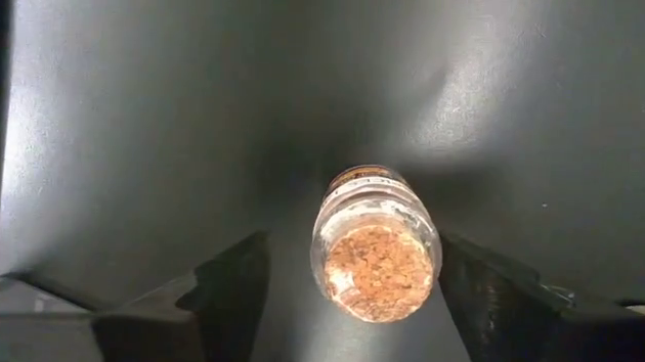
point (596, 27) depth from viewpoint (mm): 124
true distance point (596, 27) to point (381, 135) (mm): 89
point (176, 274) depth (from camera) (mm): 164
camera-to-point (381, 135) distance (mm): 140
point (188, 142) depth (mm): 148
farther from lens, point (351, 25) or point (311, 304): point (311, 304)
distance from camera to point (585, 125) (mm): 132
